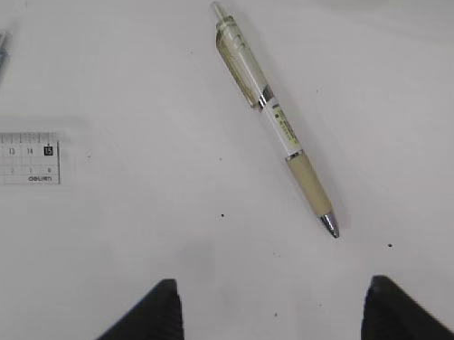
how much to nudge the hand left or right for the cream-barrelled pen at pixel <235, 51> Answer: Should be 1.6 cm to the left.
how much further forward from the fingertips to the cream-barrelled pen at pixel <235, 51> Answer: Approximately 15.6 cm.
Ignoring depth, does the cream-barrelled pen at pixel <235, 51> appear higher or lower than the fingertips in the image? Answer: In the image, the cream-barrelled pen at pixel <235, 51> appears higher than the fingertips.
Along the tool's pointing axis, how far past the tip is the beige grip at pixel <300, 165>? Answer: I'd say 13.6 cm.
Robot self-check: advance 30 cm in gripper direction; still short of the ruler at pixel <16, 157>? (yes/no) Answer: no
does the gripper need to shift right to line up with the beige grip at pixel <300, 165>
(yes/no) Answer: yes
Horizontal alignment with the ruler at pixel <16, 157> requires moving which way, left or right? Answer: Left for the ruler at pixel <16, 157>.
